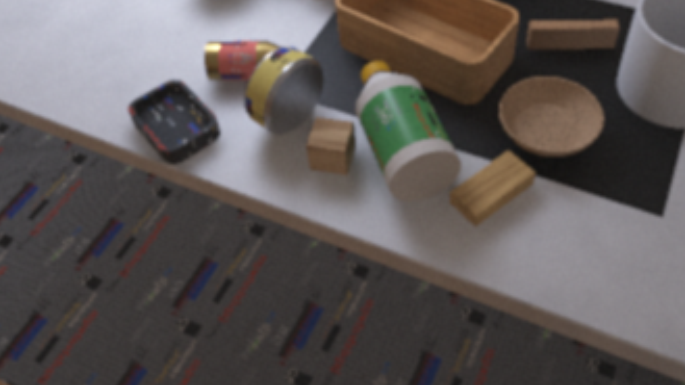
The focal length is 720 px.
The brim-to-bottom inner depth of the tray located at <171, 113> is 1.7 cm.
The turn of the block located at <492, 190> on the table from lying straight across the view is 37°.
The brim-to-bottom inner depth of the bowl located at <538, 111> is 2.2 cm.
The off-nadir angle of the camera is 36°.
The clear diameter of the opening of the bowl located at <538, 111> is 9.5 cm.
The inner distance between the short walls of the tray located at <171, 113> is 8.0 cm.
